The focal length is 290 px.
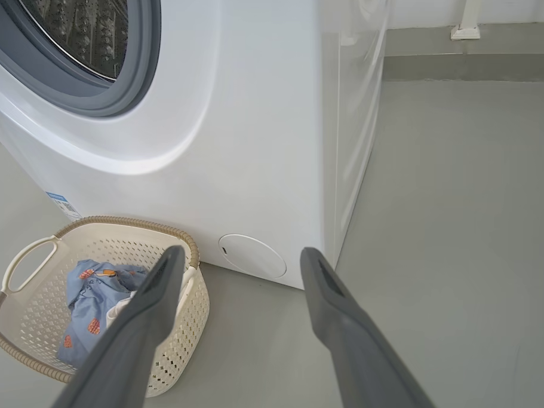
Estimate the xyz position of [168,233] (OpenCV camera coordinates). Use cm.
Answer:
(-15.4, 4.4, 42.5)

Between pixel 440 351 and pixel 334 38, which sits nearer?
pixel 334 38

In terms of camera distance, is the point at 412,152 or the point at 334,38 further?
the point at 412,152

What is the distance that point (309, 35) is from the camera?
192 mm

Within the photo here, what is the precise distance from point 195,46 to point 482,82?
86.6 centimetres

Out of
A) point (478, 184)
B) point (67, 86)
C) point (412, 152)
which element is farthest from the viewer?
point (412, 152)

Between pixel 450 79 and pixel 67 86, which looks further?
pixel 450 79

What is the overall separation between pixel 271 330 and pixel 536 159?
584 millimetres

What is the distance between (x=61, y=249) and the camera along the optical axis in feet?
1.450

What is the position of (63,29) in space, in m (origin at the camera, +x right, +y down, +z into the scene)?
(-0.301, -0.255, 0.389)

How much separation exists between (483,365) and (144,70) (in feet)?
1.613

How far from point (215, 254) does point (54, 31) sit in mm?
398

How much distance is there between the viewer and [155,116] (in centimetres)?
31.3

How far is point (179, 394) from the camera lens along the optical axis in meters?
0.369

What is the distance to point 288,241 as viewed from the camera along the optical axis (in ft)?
1.173

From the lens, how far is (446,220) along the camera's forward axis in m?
0.524

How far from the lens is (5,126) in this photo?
41.1 centimetres

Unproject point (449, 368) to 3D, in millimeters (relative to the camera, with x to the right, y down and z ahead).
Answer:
(205, 191, 364)

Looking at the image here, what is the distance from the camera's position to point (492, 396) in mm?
339

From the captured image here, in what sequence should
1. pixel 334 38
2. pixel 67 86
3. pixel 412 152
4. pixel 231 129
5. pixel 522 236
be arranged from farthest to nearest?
pixel 412 152 > pixel 522 236 > pixel 67 86 > pixel 231 129 > pixel 334 38

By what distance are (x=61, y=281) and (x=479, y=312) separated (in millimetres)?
609

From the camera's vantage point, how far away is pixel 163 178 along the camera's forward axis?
1.184 ft

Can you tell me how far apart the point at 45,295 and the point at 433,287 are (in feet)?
1.901
